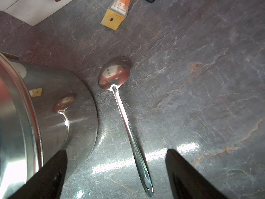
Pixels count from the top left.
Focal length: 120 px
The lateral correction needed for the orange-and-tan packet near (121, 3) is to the right.
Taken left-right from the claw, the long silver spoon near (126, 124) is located 0.023 meters to the right.
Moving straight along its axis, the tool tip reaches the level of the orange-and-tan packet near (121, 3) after 0.246 meters.
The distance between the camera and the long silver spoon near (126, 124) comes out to 0.262 meters.
